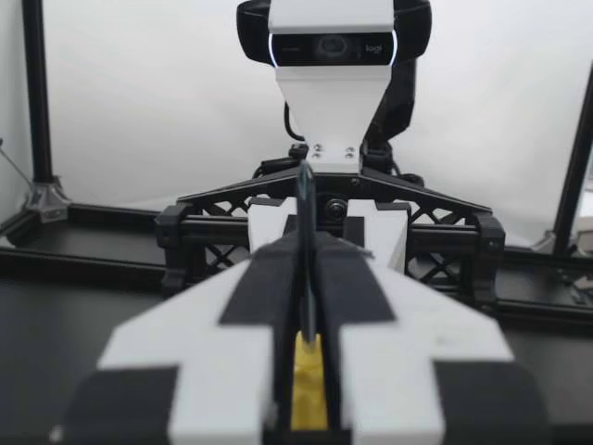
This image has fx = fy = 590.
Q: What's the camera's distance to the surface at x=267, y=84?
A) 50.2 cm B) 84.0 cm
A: B)
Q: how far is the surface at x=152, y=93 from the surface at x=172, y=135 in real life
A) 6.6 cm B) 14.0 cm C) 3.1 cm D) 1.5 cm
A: A)
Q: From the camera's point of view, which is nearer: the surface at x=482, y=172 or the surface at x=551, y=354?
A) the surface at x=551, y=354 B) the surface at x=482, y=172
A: A)
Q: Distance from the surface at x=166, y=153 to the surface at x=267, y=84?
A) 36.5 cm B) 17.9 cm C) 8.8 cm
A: B)
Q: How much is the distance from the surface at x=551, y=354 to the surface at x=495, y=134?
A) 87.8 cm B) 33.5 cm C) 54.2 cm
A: B)
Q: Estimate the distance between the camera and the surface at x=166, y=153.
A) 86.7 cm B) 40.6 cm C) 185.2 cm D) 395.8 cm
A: A)
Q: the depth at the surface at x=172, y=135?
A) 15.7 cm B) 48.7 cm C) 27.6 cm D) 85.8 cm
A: D)
